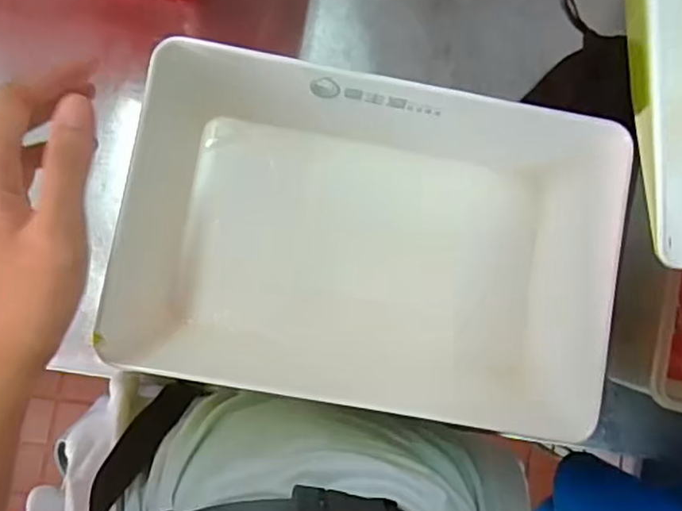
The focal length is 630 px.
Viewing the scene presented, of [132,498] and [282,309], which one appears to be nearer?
[132,498]

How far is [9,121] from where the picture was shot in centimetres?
28.1

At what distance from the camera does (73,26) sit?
551 mm

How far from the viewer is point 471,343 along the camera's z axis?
0.44 meters

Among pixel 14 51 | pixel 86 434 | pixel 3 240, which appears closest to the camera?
pixel 3 240

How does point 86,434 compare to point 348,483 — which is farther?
point 86,434

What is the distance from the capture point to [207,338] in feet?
1.42

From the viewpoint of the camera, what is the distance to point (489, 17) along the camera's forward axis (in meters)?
0.57

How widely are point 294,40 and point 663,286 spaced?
0.38 meters

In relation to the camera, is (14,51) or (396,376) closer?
(396,376)

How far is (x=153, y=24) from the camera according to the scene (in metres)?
0.56

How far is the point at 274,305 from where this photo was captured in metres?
0.45

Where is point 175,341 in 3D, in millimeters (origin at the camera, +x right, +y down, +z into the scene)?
(-110, 57, 421)

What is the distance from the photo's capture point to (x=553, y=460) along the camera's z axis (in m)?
0.72

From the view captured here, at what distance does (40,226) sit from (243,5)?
37.5cm

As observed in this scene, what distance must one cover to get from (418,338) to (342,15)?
1.022 feet

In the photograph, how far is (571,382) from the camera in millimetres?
384

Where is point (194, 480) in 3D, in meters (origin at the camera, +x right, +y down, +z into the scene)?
(-0.082, 0.126, 0.356)

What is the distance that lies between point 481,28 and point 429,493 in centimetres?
41.3

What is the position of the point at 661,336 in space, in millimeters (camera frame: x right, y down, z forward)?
(251, 63, 498)

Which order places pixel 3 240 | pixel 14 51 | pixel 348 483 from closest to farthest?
pixel 3 240 → pixel 348 483 → pixel 14 51

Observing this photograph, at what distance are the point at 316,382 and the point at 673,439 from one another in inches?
13.78

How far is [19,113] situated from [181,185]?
14.4 centimetres
